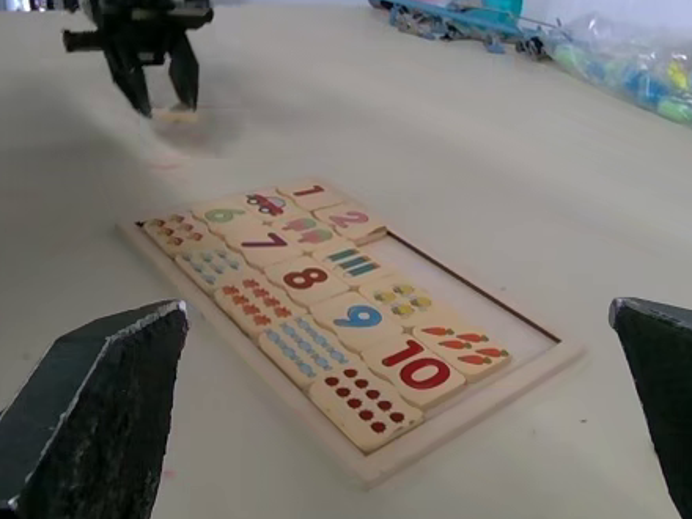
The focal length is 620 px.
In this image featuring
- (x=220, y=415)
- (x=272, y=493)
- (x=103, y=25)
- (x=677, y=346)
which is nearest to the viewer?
(x=677, y=346)

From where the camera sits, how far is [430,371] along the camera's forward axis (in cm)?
24.0

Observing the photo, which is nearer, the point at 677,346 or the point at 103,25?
the point at 677,346

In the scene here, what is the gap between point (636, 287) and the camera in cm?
32.6

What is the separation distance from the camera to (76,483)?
62 millimetres

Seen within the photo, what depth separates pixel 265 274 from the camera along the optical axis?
0.946 ft

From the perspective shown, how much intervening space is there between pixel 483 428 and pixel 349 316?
7.5cm

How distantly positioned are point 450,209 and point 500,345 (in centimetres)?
14.3

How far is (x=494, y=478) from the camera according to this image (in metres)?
0.203

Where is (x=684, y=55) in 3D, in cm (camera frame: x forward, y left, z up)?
(65.9, -36.5, 22.0)

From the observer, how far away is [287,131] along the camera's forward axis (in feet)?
1.553

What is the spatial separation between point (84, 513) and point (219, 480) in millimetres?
135

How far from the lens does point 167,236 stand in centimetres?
31.0

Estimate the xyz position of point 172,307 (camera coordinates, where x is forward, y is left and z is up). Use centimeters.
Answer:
(9.7, 2.8, -0.8)

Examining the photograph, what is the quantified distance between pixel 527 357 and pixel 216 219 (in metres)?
0.177

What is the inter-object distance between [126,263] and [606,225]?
289 millimetres

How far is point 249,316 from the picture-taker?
258 mm

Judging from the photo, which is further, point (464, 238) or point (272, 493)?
point (464, 238)

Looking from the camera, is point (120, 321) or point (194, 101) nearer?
point (120, 321)

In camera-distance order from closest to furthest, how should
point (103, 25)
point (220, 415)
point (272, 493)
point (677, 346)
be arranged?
point (677, 346) < point (272, 493) < point (220, 415) < point (103, 25)

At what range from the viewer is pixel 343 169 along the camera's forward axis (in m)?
0.422

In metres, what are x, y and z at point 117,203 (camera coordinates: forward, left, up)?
(0.345, 0.131, 0.032)

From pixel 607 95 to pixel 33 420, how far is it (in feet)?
2.468
